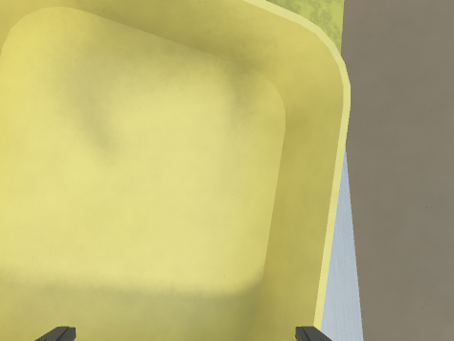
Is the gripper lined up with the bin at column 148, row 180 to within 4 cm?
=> No.
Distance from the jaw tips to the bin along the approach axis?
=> 10.9 cm forward.
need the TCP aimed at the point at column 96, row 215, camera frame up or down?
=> Needs to go up.
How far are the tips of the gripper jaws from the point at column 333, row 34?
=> Around 28.5 cm, I'd say.
